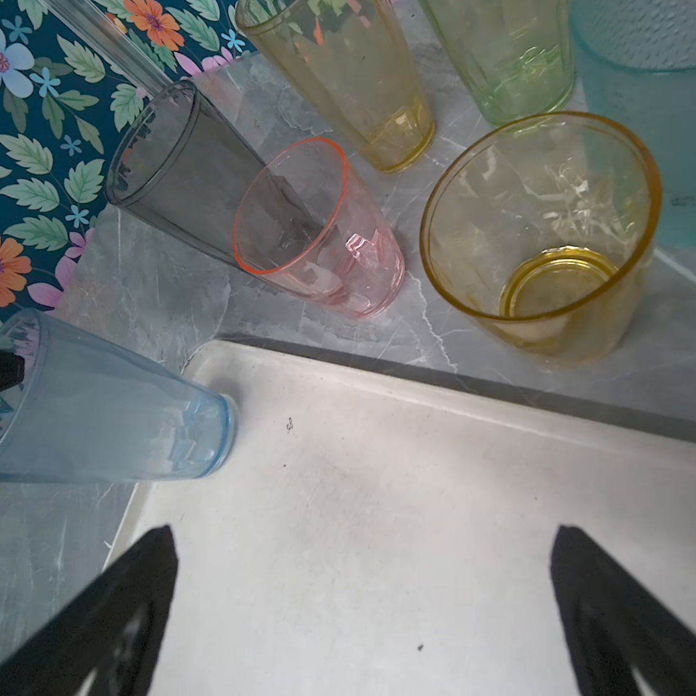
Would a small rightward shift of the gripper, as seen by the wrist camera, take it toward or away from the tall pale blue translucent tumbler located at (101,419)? Away from.
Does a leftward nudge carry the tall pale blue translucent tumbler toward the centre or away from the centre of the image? Away from the centre.
